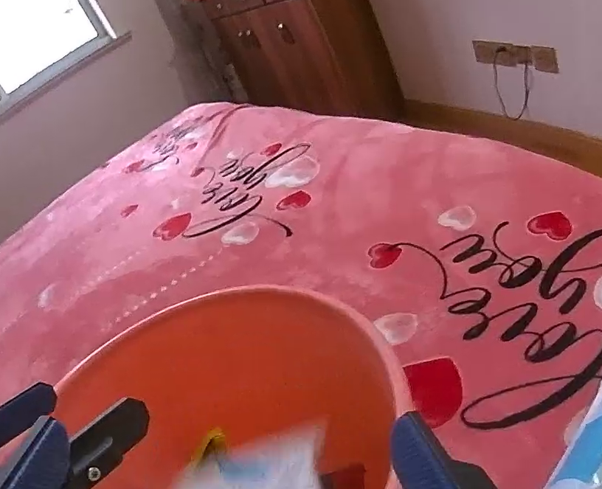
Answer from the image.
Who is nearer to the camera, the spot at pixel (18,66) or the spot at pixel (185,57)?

I'd say the spot at pixel (18,66).

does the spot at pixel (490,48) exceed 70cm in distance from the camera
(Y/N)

Y

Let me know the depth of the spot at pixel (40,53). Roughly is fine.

It's about 215cm away.

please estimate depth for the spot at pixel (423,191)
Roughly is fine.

Depth: 65cm.

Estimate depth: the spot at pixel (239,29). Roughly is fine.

The depth is 214cm.

